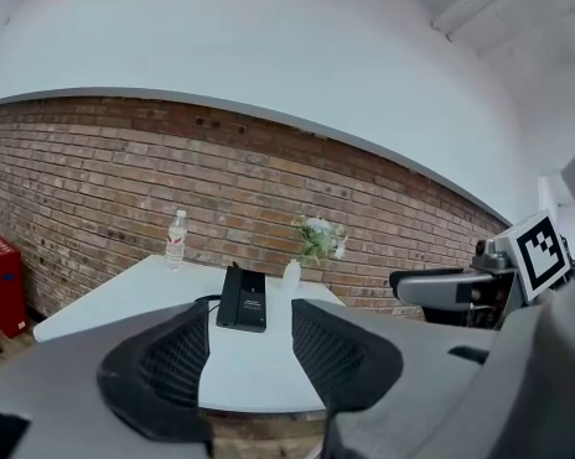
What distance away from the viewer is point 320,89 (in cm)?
67.1

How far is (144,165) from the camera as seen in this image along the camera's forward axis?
0.64 m

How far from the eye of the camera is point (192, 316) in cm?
8.2

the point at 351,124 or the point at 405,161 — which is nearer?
the point at 351,124

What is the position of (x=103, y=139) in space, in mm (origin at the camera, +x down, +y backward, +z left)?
(-421, -561, 856)

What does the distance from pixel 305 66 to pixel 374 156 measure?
56.5cm

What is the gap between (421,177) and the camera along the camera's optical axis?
104.0 centimetres

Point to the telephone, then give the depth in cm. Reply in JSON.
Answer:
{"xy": [245, 298], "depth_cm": 47.6}

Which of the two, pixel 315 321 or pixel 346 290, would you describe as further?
pixel 346 290

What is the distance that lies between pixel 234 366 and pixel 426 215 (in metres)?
1.28

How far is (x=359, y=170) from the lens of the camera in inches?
36.01

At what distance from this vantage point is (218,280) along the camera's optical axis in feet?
2.21

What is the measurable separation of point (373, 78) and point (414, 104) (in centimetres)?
28.0

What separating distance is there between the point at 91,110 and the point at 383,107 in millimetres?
1465

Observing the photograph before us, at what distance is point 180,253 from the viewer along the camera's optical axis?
618 millimetres

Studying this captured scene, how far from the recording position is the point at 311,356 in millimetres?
83

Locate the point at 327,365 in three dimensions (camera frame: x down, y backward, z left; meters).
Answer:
(0.057, -0.071, -0.018)

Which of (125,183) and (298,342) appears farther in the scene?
(125,183)
